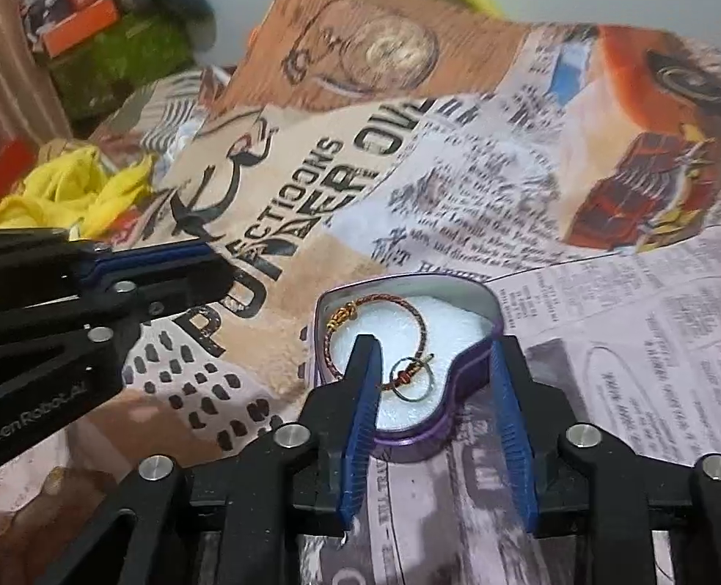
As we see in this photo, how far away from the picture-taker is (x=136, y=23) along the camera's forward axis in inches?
49.96

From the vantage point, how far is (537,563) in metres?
0.156

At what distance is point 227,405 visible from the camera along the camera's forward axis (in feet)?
0.778

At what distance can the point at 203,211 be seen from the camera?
336 millimetres

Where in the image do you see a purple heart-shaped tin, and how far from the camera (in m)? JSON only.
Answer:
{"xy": [472, 367], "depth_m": 0.212}

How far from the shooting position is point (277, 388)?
251 millimetres

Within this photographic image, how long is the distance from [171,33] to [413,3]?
124.0 centimetres

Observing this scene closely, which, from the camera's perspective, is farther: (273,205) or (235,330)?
(273,205)

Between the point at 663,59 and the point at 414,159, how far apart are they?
44.7cm

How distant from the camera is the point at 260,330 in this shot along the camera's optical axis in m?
0.276

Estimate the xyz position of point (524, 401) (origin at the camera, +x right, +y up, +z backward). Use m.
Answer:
(0.033, -0.023, -0.089)

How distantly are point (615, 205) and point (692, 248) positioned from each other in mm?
70

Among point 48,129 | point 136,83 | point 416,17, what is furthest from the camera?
point 48,129

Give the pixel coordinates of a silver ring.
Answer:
[410,380]

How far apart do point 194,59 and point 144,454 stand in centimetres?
183.9

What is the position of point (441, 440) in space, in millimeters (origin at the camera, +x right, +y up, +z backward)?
(37, -71, -205)

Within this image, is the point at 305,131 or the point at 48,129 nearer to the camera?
the point at 305,131

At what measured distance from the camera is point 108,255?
15.0 centimetres

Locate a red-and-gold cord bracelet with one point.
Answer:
(372,310)

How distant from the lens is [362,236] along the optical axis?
0.294 meters
